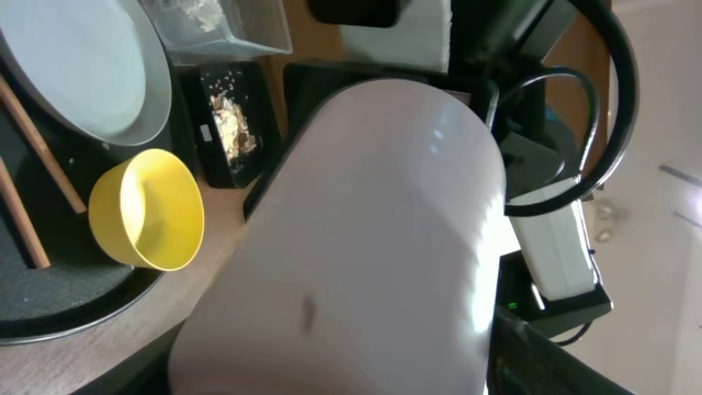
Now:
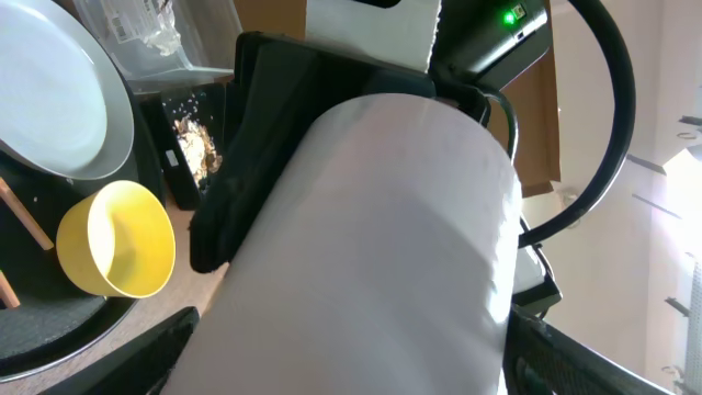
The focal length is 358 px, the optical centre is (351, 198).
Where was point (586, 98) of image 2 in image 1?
hidden
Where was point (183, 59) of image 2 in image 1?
[225, 30]
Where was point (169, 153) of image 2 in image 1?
[203, 127]
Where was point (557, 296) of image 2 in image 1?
[607, 306]
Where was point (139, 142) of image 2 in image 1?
[176, 113]
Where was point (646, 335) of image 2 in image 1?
[675, 360]
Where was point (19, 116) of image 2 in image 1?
[61, 75]
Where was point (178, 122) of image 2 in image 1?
[214, 98]
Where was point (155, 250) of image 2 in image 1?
[184, 224]
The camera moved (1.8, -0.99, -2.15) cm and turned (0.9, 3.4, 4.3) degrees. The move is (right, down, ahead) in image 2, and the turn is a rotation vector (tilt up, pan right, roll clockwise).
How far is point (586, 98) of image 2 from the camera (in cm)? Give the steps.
Same point in image 1: hidden, so can't triangulate
Depth by eye ≈ 222.6 cm
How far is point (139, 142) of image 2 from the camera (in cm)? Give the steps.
Same point in image 1: (176, 113)
Lens distortion: small
Without the rotation = (176, 113) rotated by (-0.9, -3.4, -4.3) degrees = (144, 131)
Parallax in y = 131 - 142 = -11 px
Pixels from centre = 131 - 198 = -67 px
Depth = (focal length * move down - pixels from centre * move ahead) / parallax = (358 * (-0.99) - (-67) * (-2.15)) / (-11) = (-354.42 - 144.05) / (-11) = -498.47 / (-11) = 45.3 cm
